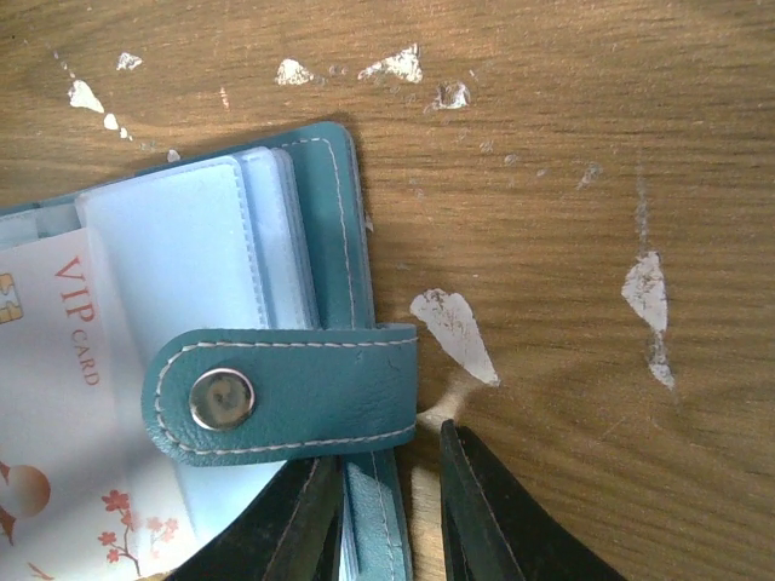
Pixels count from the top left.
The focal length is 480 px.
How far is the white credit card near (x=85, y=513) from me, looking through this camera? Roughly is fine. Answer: The white credit card near (x=85, y=513) sits about 11 centimetres away.
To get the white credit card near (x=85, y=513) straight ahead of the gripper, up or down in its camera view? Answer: It's down.
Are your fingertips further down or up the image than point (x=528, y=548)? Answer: In the image, the fingertips appear further up.
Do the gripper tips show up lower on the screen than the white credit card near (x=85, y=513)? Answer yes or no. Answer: No.
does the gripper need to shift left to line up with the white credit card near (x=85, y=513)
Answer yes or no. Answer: Yes.
